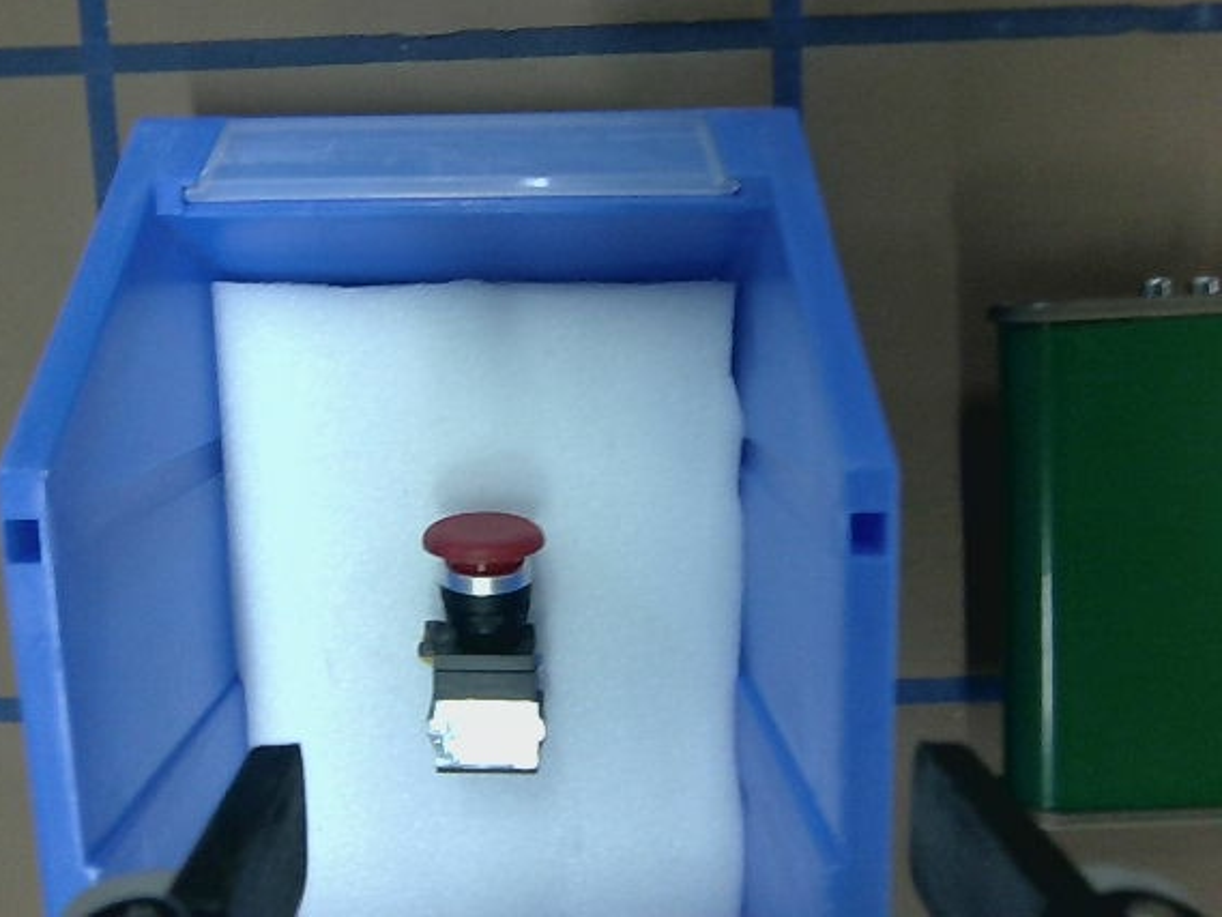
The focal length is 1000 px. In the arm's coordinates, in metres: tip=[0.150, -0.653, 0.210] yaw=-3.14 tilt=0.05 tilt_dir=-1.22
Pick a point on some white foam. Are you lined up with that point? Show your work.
White foam: at (570, 406)
Spot straight below the gripper: (590, 542)
Gap right in the picture ≈ -0.006 m
Gap up in the picture ≈ 0.046 m
Picture right, in the arm's axes = (cos(yaw), sin(yaw)) = (cos(-3.14), sin(-3.14)) = (-1.000, -0.002)
Picture up, in the arm's axes = (-sin(yaw), cos(yaw)) = (0.002, -1.000)
Move = gap right * picture right + gap up * picture up = -0.006 * (-1.000, -0.002) + 0.046 * (0.002, -1.000) = (0.006, -0.046) m
Goal = tip + move = (0.150, -0.653) + (0.006, -0.046) = (0.156, -0.699) m
Distance to move = sqrt(0.006^2 + (-0.046)^2) = 0.046 m
Lined up (within 0.02 m)? 0.046 >= 0.02, so no
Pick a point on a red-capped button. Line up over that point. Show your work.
Red-capped button: at (479, 542)
Spot straight below the gripper: (590, 542)
Gap right in the picture ≈ -0.034 m
Gap up in the picture ≈ 0.008 m
Picture right, in the arm's axes = (cos(yaw), sin(yaw)) = (cos(-3.14), sin(-3.14)) = (-1.000, -0.002)
Picture up, in the arm's axes = (-sin(yaw), cos(yaw)) = (0.002, -1.000)
Move = gap right * picture right + gap up * picture up = -0.034 * (-1.000, -0.002) + 0.008 * (0.002, -1.000) = (0.034, -0.008) m
Goal = tip + move = (0.150, -0.653) + (0.034, -0.008) = (0.184, -0.661) m
Distance to move = sqrt(0.034^2 + (-0.008)^2) = 0.035 m
Lined up before the move (within 0.02 m)? 0.035 >= 0.02, so no
